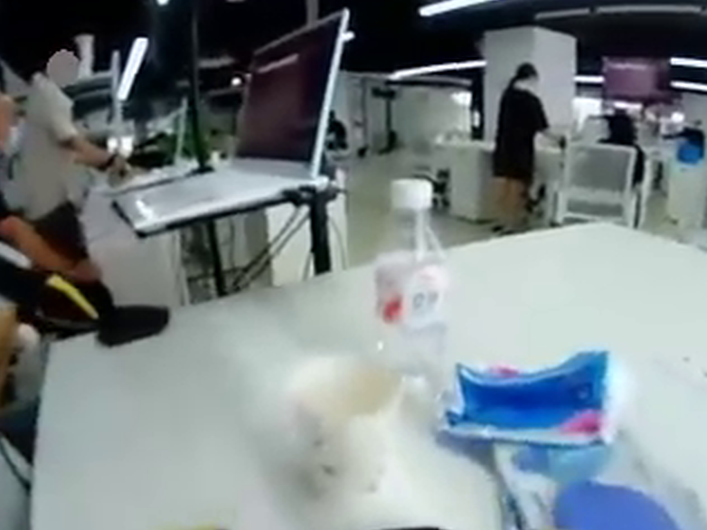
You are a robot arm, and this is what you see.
Which of these is closer to the viewer: point <647, 323> or point <283, 95>? Point <647, 323> is in front.
Say the depth of point <368, 126>. In millimeters, please. About 5694 millimeters.
Let me check the distance from point <540, 54> to point <647, 323>. In millimeters, please. Best guess: 5547 millimeters.
Tell me how far into the scene point <403, 457> sits, measured from the camera. In millimeters, please. Roughly 312 millimeters from the viewpoint.
